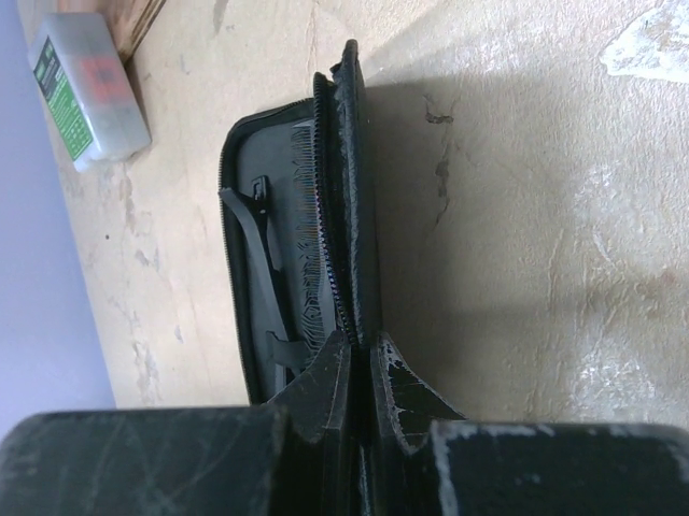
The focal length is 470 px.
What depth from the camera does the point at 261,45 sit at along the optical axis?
0.25 meters

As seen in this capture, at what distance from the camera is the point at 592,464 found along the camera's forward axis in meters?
0.03

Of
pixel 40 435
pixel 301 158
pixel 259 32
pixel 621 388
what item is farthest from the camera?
pixel 259 32

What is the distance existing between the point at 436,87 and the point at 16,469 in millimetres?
170

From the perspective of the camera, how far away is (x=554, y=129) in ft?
0.47

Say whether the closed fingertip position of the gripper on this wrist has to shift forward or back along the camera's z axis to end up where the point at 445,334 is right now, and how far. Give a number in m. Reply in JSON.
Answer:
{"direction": "forward", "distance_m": 0.043}

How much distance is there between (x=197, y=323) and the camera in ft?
1.29

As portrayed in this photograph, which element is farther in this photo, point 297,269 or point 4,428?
point 4,428

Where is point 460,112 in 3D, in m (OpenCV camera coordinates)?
(0.042, -0.052, 0.167)

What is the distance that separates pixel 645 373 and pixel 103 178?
0.54m

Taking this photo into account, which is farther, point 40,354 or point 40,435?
point 40,354

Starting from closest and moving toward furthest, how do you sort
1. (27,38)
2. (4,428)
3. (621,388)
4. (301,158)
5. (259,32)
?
1. (621,388)
2. (301,158)
3. (259,32)
4. (4,428)
5. (27,38)

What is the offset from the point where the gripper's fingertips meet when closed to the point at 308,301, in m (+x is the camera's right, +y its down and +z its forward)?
(-0.024, -0.006, 0.093)

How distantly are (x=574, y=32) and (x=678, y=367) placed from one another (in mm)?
101

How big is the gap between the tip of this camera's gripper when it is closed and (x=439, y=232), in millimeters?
62

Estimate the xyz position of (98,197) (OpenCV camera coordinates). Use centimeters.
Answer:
(-28.4, -7.0, 55.4)

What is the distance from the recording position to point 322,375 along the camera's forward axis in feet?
0.34

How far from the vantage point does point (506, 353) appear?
17.0 centimetres

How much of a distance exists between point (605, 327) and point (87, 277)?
0.70m

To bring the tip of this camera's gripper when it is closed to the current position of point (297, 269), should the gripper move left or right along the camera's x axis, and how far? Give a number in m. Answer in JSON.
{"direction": "left", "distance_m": 0.030}

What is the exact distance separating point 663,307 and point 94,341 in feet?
2.49

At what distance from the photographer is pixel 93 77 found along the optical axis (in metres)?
0.37

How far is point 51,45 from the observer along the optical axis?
0.36 m

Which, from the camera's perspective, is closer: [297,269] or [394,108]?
[394,108]

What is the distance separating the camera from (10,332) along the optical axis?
2.162 ft

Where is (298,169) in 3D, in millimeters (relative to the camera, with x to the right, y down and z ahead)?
(-22, -44, 234)

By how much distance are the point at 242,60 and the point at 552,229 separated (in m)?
0.20
